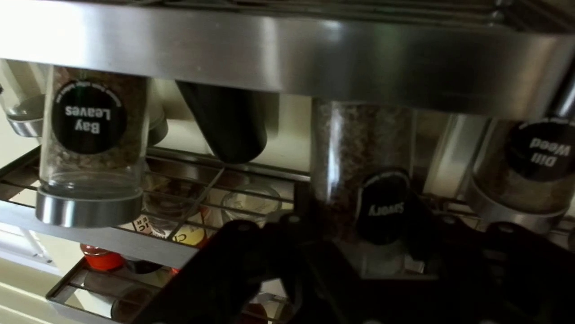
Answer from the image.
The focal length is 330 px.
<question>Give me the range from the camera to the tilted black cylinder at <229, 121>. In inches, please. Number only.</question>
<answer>7.2</answer>
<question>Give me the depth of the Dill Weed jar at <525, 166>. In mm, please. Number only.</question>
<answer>140</answer>
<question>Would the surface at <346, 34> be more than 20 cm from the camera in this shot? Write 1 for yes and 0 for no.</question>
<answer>0</answer>
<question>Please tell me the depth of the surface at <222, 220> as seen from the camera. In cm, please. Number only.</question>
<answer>21.1</answer>
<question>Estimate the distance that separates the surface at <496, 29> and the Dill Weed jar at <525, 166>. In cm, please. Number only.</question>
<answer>7.9</answer>
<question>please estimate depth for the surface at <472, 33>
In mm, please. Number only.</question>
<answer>87</answer>
